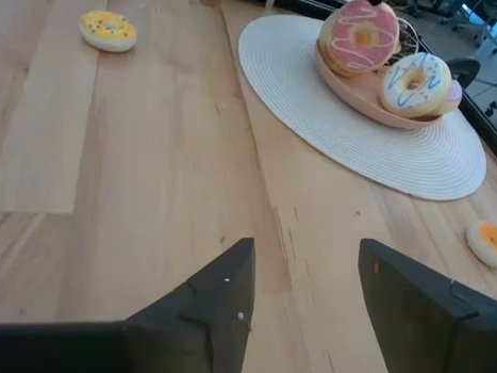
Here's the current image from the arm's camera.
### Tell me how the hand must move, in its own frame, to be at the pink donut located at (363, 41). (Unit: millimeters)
Right: 87 millimetres, up: 83 millimetres, forward: 350 millimetres.

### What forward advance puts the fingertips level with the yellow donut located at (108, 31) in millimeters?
About 252 millimetres.

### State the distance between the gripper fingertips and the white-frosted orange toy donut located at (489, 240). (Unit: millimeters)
About 295 millimetres.

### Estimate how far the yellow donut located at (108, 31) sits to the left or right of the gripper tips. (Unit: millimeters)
Left: 168 millimetres.

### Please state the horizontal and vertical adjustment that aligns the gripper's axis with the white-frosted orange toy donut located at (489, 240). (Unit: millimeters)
Right: 191 millimetres, down: 102 millimetres.

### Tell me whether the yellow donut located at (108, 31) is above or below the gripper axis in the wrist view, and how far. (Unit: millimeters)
Up: 85 millimetres.

